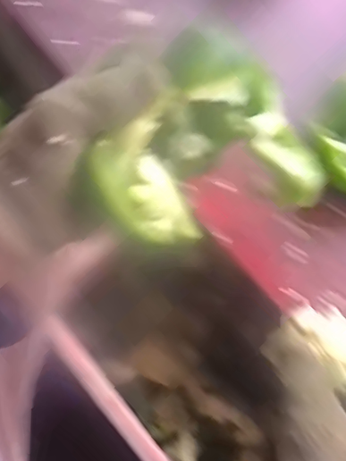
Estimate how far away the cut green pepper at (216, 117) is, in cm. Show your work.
Edges: (190, 27), (288, 205)
True size ~ 10.3 cm
Apparent size = sqrt((288 - 190)**2 + (205 - 27)**2) = 203 px
Focal length ~ 530 px
Distance = focal length * true size / apparent size = 530 * 10.3 / 203 = 26.9 cm
